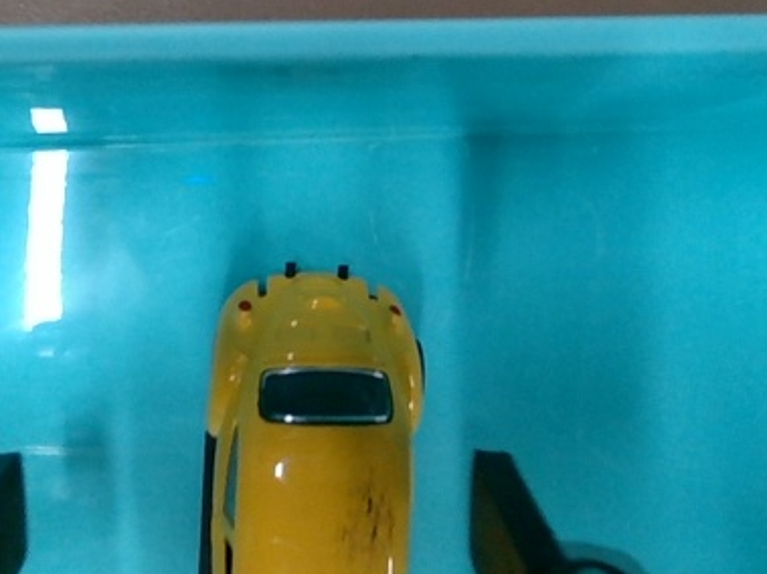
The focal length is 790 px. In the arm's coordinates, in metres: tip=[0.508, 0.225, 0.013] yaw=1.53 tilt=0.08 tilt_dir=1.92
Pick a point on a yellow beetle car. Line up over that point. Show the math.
Yellow beetle car: at (310, 480)
Spot straight below the gripper: (248, 470)
Gap right in the picture: about 0.011 m
Gap up in the picture: about 0.009 m
Picture right, in the arm's axes = (cos(yaw), sin(yaw)) = (cos(1.53), sin(1.53)) = (0.041, 0.999)
Picture up, in the arm's axes = (-sin(yaw), cos(yaw)) = (-0.999, 0.041)
Move = gap right * picture right + gap up * picture up = 0.011 * (0.041, 0.999) + 0.009 * (-0.999, 0.041) = (-0.009, 0.011) m
Goal = tip + move = (0.508, 0.225) + (-0.009, 0.011) = (0.499, 0.236) m
Distance to move = sqrt((-0.009)^2 + 0.011^2) = 0.014 m
Lined up before moving (within 0.02 m)? 0.014 < 0.02, so yes
